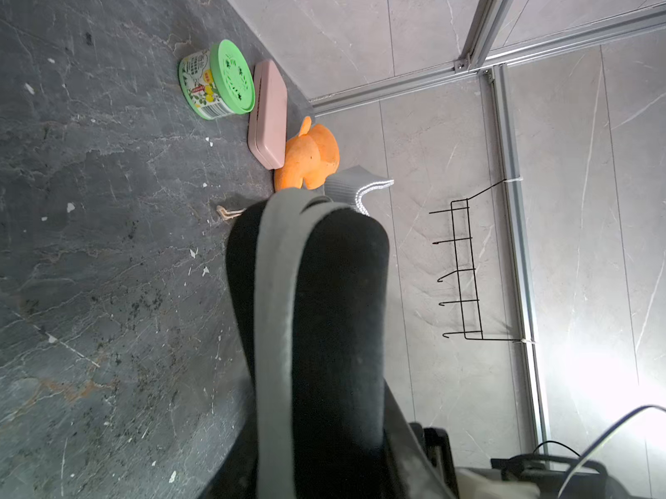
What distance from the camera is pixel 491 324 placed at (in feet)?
2.42

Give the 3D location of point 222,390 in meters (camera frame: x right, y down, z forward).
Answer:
(-0.122, 0.145, 0.308)

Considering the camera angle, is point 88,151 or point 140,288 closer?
point 88,151

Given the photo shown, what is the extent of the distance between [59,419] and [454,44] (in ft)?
2.73

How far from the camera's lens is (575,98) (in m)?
0.66

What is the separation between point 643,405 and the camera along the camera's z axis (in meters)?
0.66

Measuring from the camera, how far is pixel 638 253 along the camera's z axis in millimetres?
650

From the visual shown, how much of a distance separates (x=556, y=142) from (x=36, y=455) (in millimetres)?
942

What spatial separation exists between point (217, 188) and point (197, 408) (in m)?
0.22

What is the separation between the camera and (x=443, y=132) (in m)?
0.74

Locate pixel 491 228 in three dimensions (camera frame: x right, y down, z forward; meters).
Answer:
(0.404, -0.050, 0.728)

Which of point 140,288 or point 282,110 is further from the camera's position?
point 282,110

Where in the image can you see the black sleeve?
[337, 324]

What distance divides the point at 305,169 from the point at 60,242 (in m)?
0.36

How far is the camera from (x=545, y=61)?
67.2 centimetres

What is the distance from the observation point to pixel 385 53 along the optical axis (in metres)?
0.61

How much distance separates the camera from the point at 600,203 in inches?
26.09

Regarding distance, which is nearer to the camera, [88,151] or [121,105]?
[88,151]
